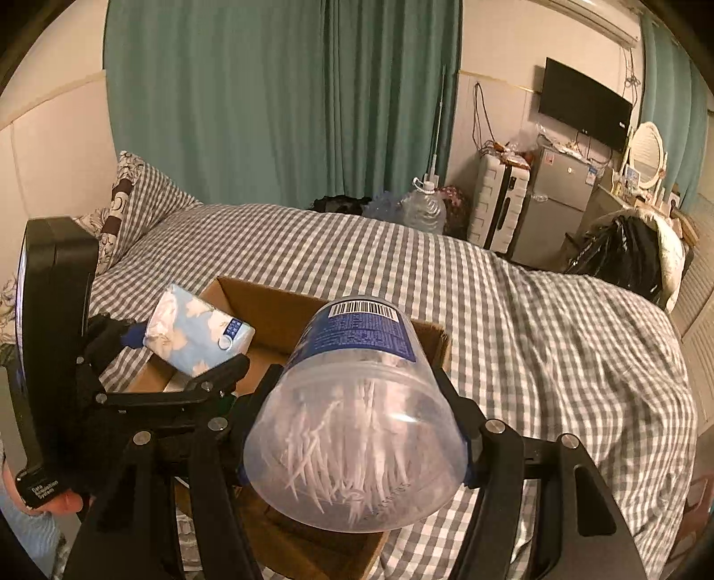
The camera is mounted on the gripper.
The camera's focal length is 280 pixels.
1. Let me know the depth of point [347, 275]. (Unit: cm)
39.4cm
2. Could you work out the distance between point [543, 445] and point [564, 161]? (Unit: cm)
174.1cm
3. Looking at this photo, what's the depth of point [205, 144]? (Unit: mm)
862mm
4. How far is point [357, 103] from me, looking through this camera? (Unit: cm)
164.7cm
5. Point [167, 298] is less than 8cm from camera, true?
no
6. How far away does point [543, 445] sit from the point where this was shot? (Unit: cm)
6.7cm
